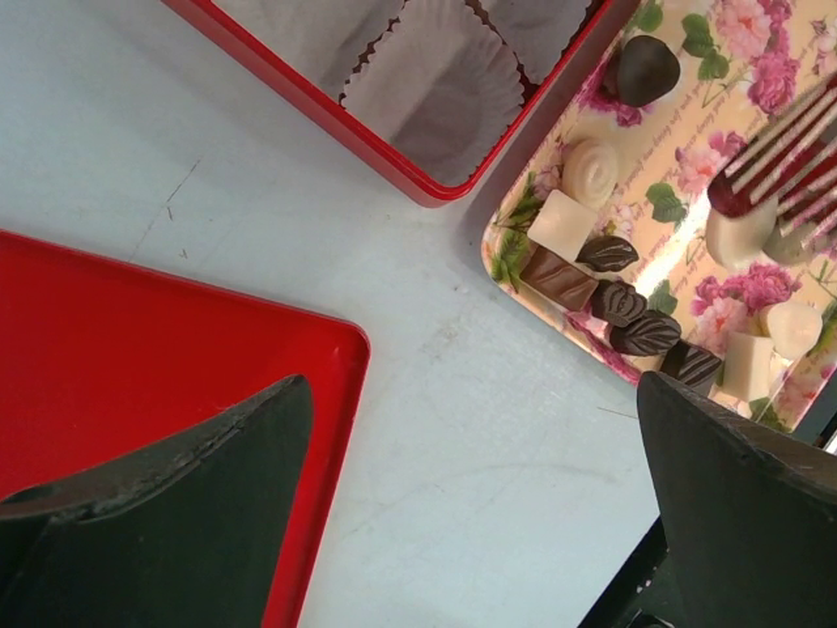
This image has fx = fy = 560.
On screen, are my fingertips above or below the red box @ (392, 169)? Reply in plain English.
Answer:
In the image, the fingertips are below the red box @ (392, 169).
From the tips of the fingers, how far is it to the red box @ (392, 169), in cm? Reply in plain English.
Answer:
Measured at the fingertips, my distance to the red box @ (392, 169) is 12.7 cm.
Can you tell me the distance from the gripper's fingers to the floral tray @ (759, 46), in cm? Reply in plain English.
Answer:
The gap between the jaw tips and the floral tray @ (759, 46) is about 26.9 cm.
